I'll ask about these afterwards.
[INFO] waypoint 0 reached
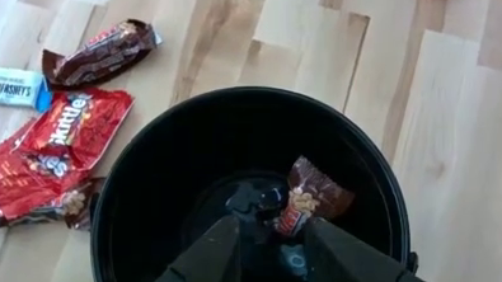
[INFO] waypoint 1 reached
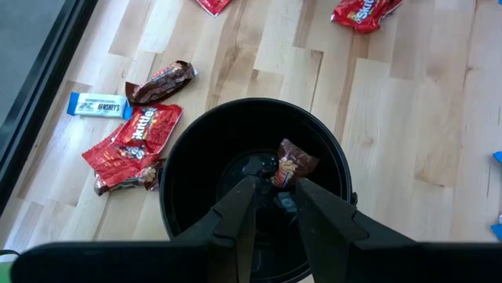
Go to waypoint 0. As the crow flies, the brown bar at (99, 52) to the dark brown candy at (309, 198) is 20.4 cm.
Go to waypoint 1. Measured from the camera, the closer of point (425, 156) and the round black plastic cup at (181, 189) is the round black plastic cup at (181, 189).
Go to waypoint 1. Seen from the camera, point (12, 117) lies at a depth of 34.7 cm.
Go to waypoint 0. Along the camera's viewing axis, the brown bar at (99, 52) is 32.5 cm out.
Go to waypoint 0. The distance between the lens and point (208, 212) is 30.5 cm.
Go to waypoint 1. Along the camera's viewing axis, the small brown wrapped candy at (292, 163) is 24.2 cm out.
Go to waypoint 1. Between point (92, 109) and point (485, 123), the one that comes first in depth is point (485, 123).
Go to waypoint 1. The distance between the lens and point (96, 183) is 30.8 cm.
